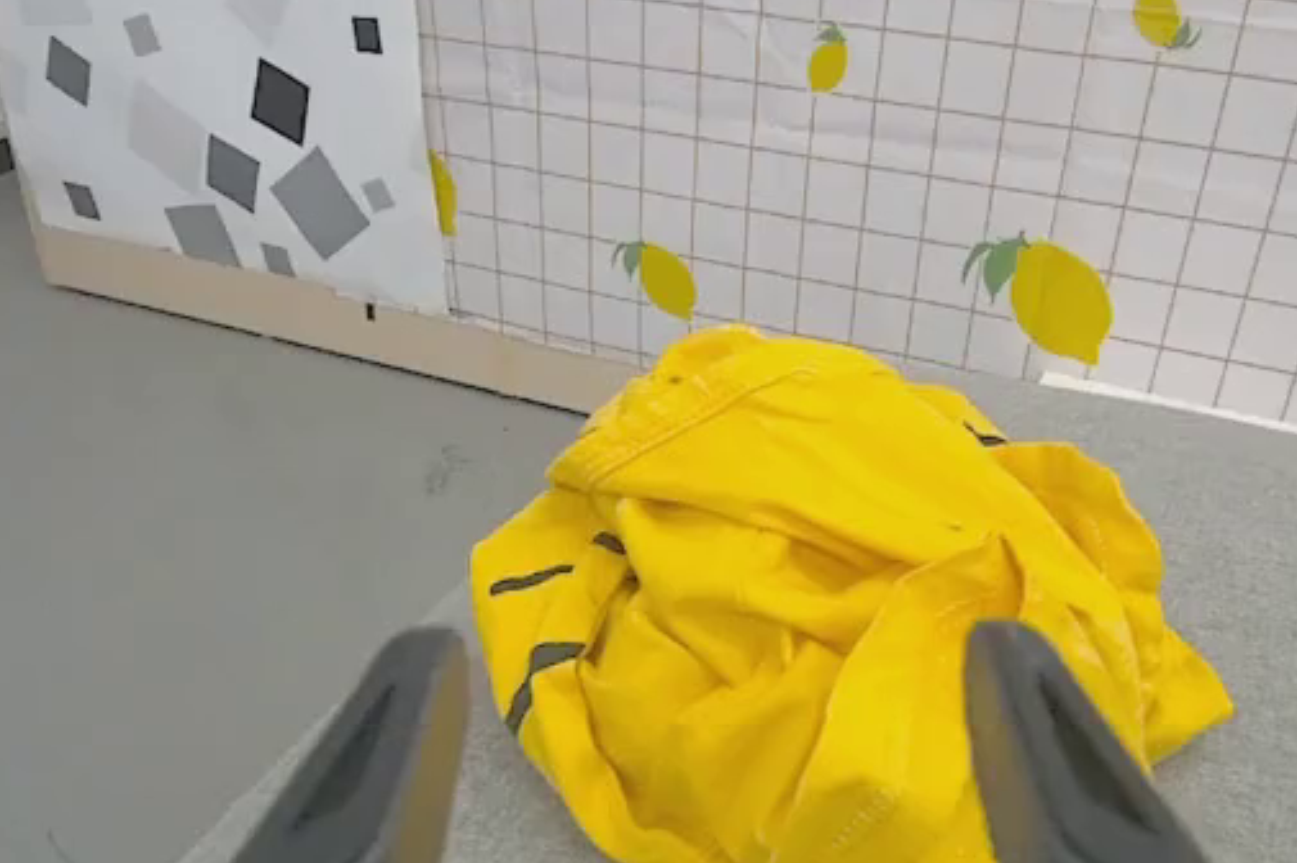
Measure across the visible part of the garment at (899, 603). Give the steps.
True span ≈ 14.9 cm
Edge pixels: (609, 851), (1076, 453)
Apparent span = √((1076 - 609)² + (851 - 453)²) = 614 px
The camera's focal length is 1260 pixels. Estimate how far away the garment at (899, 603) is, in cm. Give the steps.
Distance from the camera = focal length × true span / apparent span = 1260 × 14.9 / 614 = 30.6 cm
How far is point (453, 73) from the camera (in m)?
1.109
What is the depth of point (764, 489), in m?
0.301
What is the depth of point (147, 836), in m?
0.820
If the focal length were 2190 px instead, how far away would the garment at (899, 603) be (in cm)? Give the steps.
Distance from the camera = focal length × true span / apparent span = 2190 × 14.9 / 614 = 53.1 cm
